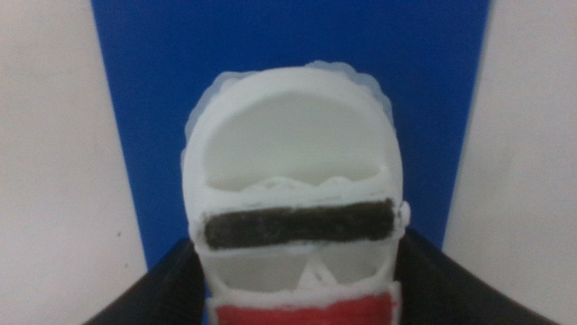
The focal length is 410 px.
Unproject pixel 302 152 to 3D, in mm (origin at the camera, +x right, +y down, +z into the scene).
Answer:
(2, -3, 98)

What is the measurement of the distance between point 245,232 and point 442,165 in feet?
0.207

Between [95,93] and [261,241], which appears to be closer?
[261,241]

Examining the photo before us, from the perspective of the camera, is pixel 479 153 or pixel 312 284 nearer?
pixel 312 284

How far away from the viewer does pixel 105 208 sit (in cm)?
13.1

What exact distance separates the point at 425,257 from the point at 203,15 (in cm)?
8.1

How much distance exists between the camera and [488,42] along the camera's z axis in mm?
104

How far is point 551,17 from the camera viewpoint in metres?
0.101

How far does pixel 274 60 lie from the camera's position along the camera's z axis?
0.352ft

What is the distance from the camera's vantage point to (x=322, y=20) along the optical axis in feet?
0.339

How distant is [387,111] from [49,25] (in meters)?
0.091

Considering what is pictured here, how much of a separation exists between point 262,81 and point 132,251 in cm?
7.9

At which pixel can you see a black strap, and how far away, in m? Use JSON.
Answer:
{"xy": [297, 224], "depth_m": 0.091}

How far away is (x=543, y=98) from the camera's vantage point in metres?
0.108

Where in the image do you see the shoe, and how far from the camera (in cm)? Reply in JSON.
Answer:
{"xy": [293, 189], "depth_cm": 9.4}

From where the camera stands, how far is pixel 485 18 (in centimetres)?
10.2

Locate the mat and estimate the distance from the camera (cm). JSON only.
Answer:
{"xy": [144, 107], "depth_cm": 11.5}

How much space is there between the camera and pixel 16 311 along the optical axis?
154mm

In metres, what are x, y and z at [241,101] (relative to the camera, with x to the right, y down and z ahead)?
(-0.012, -0.015, 0.098)
